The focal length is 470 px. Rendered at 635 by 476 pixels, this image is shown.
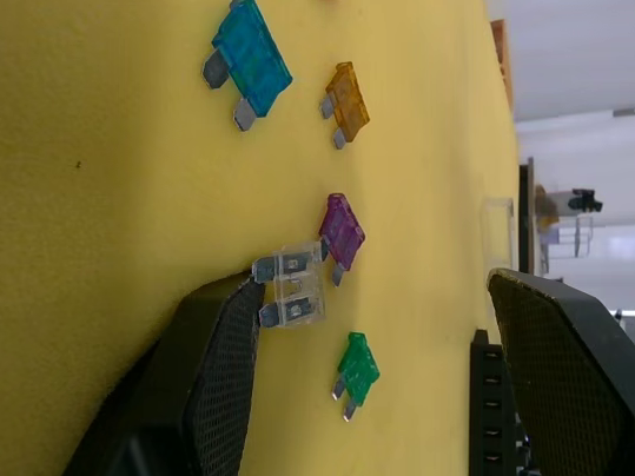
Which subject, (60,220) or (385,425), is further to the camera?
(385,425)

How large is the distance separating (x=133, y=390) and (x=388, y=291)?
0.117 m

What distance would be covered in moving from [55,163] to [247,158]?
4.2 centimetres

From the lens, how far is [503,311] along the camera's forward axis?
0.093 m

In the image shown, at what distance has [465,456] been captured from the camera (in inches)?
11.01

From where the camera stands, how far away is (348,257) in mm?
134

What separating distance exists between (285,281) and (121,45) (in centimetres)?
4.9

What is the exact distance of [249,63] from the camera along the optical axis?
93 mm

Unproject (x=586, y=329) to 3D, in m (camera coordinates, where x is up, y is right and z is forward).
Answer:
(-0.013, 0.038, 0.063)

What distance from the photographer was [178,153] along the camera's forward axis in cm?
8.1

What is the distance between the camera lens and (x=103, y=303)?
0.219ft

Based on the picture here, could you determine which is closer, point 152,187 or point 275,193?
point 152,187

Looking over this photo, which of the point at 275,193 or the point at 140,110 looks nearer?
the point at 140,110

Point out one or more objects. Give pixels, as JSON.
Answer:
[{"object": "faint clear cover", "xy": [498, 232]}]

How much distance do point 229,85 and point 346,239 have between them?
0.057 m

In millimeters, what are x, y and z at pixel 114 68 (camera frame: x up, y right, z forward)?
(25, -30, 70)

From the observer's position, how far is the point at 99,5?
0.068 meters

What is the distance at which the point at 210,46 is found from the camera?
8.9 centimetres
